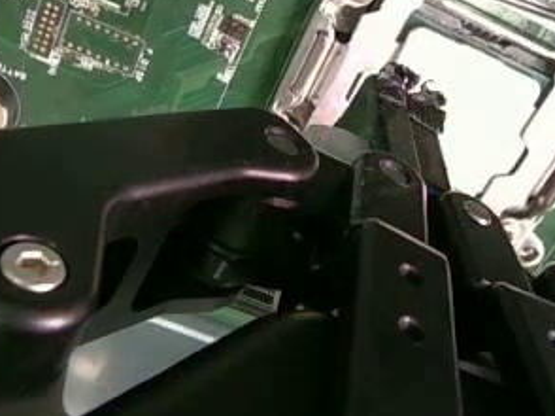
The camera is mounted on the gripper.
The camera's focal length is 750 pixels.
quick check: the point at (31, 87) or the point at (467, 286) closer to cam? The point at (467, 286)
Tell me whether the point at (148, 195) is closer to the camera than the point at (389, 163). Yep
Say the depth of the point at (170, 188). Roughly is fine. 95 millimetres
